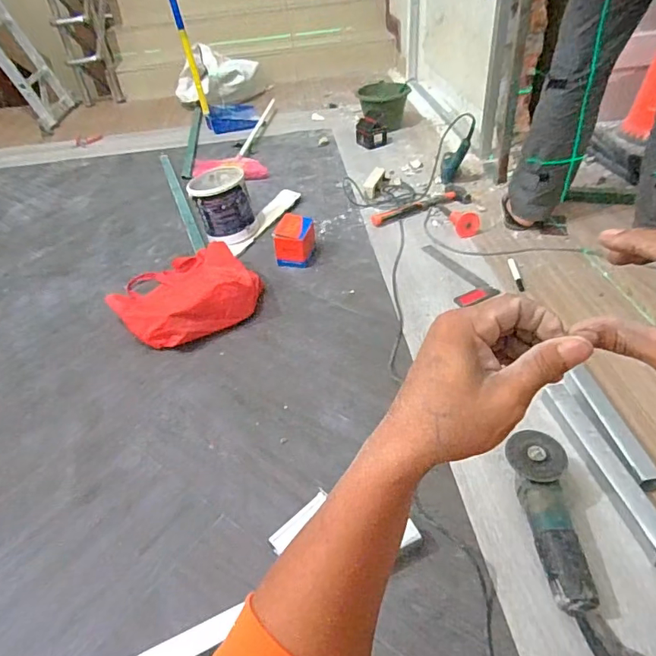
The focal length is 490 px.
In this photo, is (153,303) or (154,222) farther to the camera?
(154,222)

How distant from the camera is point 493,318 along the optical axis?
300mm

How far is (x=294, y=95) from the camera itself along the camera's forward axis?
8.694ft

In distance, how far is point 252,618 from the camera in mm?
320

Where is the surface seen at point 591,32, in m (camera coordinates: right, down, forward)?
(0.631, -0.709, 1.171)

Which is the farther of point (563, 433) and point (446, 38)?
point (446, 38)

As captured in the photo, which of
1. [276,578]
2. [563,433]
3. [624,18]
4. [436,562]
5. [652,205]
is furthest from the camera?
[652,205]

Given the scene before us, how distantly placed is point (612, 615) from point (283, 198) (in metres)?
1.437

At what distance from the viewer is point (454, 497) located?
877mm

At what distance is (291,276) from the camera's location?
140.7 cm

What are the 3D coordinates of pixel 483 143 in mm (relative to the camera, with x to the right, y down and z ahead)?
(588, -701, 1850)

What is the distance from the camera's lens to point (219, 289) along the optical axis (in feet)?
3.927

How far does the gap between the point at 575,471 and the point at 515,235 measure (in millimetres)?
801

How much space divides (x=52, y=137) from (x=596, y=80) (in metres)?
2.271

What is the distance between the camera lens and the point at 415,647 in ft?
2.292

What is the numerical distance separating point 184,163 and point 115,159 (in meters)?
0.411

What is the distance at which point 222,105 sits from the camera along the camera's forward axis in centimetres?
240.7

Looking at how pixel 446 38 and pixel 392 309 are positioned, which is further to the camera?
pixel 446 38

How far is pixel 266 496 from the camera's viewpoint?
2.985 feet

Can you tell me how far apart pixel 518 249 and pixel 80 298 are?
4.133ft

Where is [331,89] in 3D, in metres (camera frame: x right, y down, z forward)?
(0.019, -1.317, 2.692)

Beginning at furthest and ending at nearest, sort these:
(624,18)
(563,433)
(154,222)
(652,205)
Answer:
(154,222) → (652,205) → (624,18) → (563,433)

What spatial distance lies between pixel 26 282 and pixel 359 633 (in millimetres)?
1503
